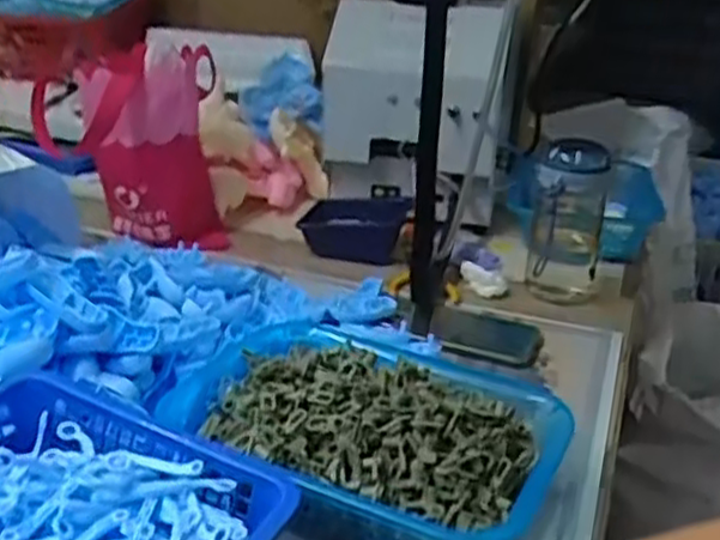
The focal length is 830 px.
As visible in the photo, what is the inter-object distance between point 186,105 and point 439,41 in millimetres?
435

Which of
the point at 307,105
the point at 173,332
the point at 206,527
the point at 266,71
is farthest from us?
the point at 266,71

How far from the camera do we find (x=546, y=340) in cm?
80.7

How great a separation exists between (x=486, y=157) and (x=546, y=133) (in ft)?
2.149

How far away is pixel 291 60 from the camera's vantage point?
4.450ft

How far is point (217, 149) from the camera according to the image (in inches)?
45.63

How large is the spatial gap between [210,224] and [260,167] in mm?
178

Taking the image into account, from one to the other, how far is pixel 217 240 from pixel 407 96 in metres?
0.289

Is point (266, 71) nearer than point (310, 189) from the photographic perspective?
No

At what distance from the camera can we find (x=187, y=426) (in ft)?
1.910

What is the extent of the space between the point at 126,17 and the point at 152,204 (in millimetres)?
491

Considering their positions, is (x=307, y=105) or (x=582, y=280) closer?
(x=582, y=280)

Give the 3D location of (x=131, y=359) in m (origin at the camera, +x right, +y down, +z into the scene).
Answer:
(-0.172, 0.067, 0.620)

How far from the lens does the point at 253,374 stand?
0.602 m

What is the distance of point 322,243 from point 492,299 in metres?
0.219

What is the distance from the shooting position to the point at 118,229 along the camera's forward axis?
3.357 ft

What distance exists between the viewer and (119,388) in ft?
2.000

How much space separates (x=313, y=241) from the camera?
0.999 meters

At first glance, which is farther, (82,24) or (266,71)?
(266,71)

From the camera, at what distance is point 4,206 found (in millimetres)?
838

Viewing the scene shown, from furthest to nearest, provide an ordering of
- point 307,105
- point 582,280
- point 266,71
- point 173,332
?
point 266,71
point 307,105
point 582,280
point 173,332

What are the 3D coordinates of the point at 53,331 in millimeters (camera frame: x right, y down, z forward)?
(-219, 44, 591)

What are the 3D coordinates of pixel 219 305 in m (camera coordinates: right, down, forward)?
(-0.125, 0.032, 0.739)
